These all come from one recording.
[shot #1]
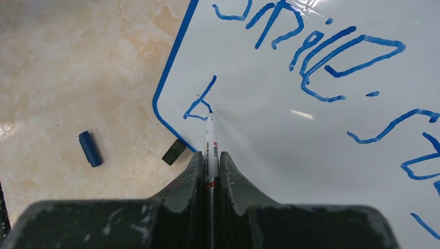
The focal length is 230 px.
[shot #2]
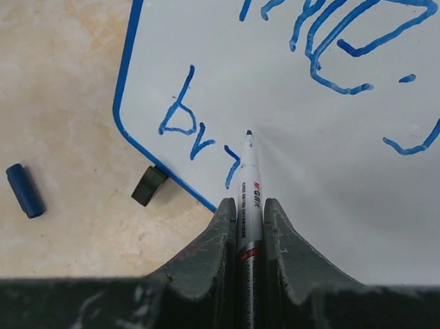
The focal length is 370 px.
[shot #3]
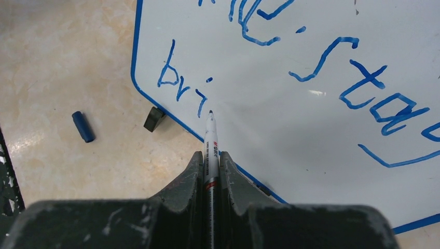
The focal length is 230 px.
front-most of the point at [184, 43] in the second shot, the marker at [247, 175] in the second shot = the marker at [247, 175] in the second shot
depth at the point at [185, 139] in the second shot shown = 9.4 inches
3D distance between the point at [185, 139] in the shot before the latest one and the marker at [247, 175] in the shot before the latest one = 3.7 inches
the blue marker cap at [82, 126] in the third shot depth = 11.2 inches
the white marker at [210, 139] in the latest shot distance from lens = 6.1 inches
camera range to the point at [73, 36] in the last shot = 12.2 inches
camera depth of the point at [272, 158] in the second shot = 8.1 inches
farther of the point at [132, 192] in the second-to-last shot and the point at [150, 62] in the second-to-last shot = the point at [132, 192] in the second-to-last shot
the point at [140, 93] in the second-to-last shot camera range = 9.5 inches
